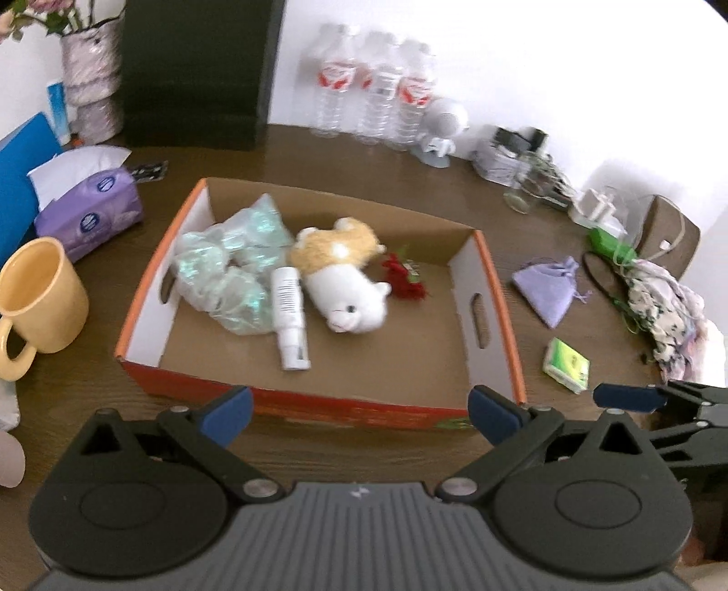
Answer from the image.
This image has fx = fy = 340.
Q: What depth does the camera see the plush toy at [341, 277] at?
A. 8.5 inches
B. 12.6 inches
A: B
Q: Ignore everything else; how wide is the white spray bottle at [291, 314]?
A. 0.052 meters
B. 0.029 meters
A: B
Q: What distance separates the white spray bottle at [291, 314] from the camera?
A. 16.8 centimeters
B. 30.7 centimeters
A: B
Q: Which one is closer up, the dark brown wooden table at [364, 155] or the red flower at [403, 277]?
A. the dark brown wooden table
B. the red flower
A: B
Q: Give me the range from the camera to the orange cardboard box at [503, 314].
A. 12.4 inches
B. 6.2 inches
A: A
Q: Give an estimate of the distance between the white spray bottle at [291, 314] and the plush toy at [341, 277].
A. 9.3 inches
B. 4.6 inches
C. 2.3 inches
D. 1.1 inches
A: C
